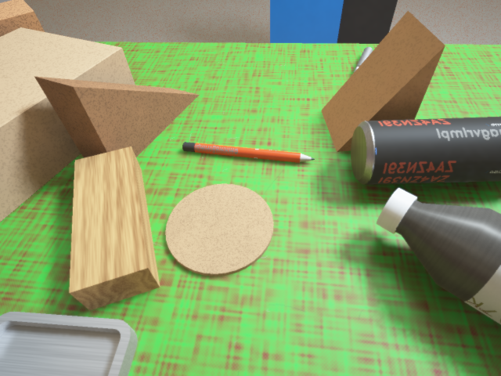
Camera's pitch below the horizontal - 49°
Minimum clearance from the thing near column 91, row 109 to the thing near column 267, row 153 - 4 centimeters
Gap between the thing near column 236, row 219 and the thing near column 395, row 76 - 9 centimeters
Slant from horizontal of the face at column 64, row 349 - 0°
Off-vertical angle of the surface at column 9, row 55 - 90°
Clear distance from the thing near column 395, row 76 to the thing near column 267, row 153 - 3 centimeters
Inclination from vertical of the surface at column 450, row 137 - 65°
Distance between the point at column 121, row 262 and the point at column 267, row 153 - 16 centimeters
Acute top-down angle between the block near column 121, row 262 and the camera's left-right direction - 71°
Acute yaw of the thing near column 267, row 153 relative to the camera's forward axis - 76°
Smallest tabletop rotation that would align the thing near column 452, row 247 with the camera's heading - 44°
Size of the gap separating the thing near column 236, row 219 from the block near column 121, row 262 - 1 centimeter
